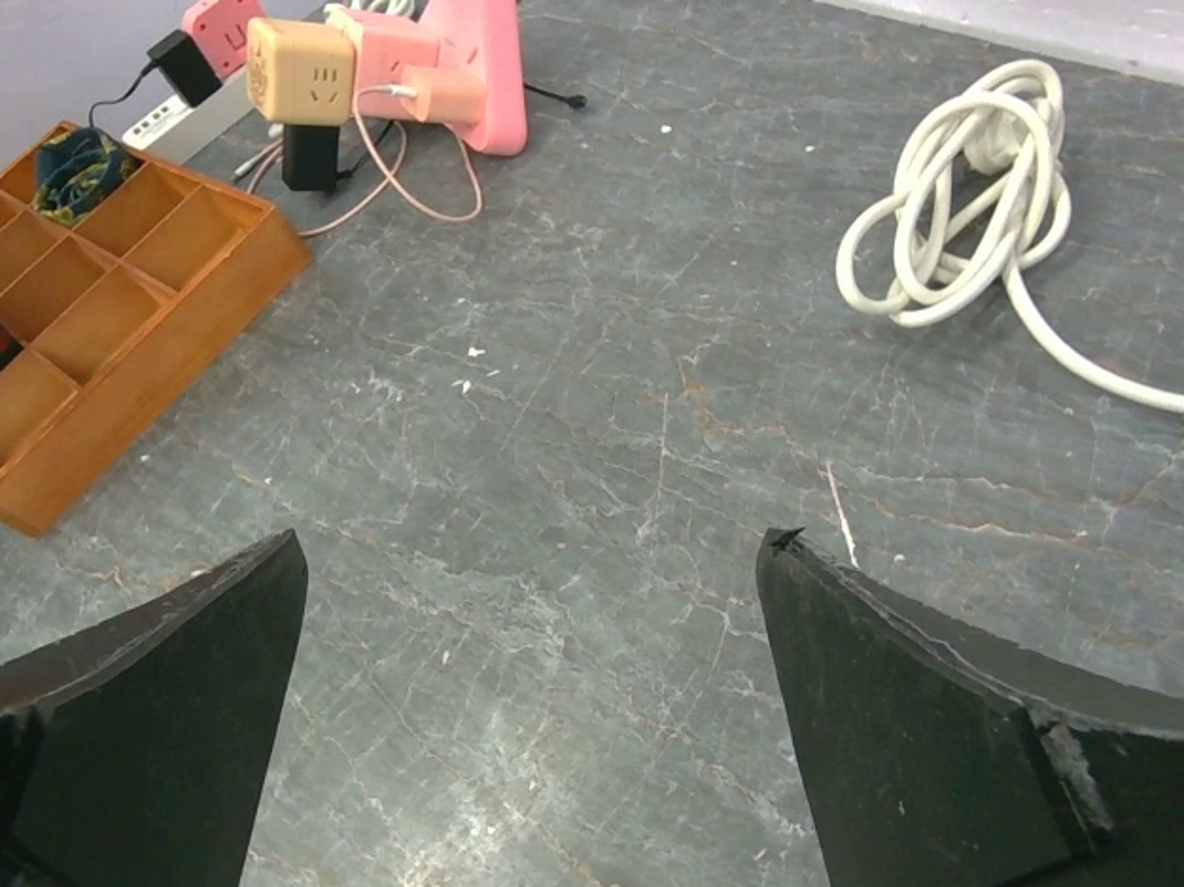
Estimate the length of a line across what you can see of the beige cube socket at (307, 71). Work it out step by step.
Actual span ≈ 6.9 cm
Edge pixels: (248, 69), (352, 74)
Apparent span = √((352 - 248)² + (74 - 69)²) = 104 px
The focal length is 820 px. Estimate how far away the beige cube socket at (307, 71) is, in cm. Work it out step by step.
Distance from the camera = focal length · actual span / apparent span = 820 · 6.9 / 104 = 54.4 cm
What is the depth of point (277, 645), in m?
0.13
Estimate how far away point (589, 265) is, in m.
0.49
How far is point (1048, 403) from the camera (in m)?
0.35
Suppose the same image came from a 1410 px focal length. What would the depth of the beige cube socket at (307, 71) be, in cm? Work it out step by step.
Distance from the camera = focal length · actual span / apparent span = 1410 · 6.9 / 104 = 93.5 cm
